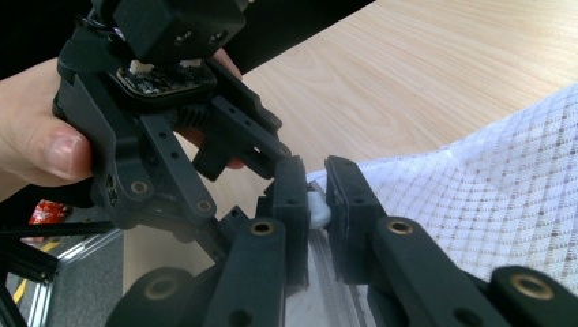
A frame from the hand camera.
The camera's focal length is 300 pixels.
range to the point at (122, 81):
12.1 cm
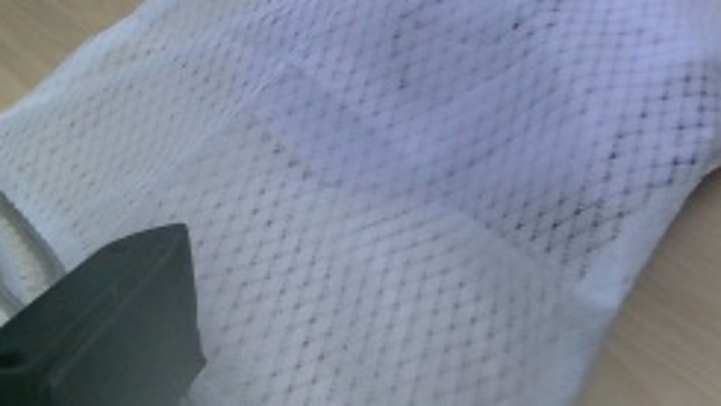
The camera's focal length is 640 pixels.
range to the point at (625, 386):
19.2 cm
